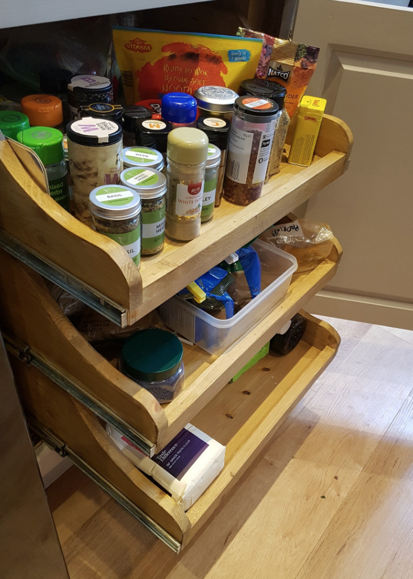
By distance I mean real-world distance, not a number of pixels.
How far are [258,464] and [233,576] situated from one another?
29cm

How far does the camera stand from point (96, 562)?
3.57 feet

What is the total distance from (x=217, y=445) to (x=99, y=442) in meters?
0.28

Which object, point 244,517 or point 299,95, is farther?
point 244,517

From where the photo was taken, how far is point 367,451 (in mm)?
1383

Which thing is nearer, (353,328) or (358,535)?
(358,535)

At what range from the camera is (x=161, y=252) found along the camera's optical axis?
0.66 m

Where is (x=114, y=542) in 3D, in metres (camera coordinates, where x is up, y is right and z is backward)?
(-0.60, -0.22, -1.13)

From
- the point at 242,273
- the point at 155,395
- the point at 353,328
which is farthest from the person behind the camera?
the point at 353,328

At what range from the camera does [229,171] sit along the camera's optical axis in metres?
0.77

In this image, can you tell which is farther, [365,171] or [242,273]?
[365,171]

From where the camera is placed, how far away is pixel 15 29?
86 centimetres

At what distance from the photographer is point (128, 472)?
0.80 meters

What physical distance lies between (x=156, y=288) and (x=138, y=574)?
805mm

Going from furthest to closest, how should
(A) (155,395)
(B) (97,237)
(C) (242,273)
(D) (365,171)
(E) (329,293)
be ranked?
(E) (329,293) → (D) (365,171) → (C) (242,273) → (A) (155,395) → (B) (97,237)

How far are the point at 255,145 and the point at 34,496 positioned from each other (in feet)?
2.11

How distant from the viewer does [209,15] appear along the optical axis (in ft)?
3.32

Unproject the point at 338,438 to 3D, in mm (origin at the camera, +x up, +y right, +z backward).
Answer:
(-438, 388, -1407)

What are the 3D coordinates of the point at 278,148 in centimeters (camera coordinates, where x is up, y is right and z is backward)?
(25, 13, -85)

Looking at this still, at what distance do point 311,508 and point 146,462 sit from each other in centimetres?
56

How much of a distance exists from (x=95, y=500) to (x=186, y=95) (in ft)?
3.22

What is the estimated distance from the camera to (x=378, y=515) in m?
1.24

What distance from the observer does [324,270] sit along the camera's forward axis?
114 cm
